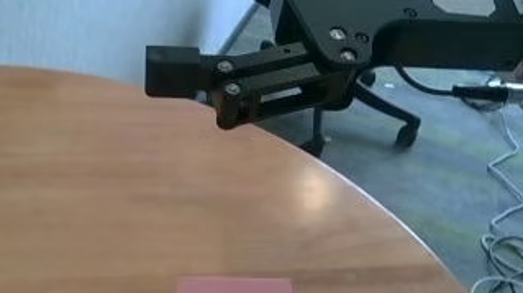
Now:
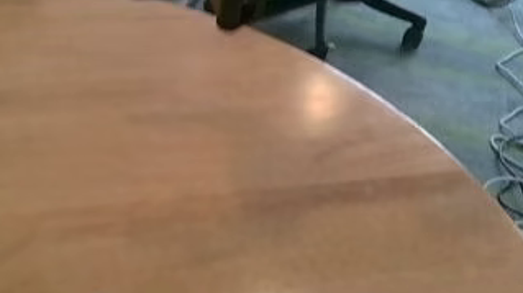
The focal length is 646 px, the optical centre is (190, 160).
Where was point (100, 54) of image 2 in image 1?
[109, 138]
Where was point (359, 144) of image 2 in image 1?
[344, 234]
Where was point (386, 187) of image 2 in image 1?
[367, 275]
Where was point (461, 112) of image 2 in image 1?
[453, 210]
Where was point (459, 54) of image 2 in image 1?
[452, 154]
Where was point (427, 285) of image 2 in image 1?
out of view
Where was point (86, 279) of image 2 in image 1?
out of view
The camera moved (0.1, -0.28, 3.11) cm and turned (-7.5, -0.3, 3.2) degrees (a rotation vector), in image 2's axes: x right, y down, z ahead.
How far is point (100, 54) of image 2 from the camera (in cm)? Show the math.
Match in image 1: (109, 138)
Lens distortion: small
With the camera's turn undone = (109, 138) rotated by (7.5, 0.3, -3.2) degrees = (108, 57)
Disparity in x = 108 - 100 = 8 px, too small to triangulate
Depth by eye ~ 41.6 cm
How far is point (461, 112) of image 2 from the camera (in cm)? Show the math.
Match in image 1: (453, 210)
Lens distortion: small
With the camera's turn undone = (453, 210) rotated by (7.5, 0.3, -3.2) degrees = (457, 110)
Disparity in x = 457 - 461 = -4 px, too small to triangulate
Depth by eye ~ 150.5 cm
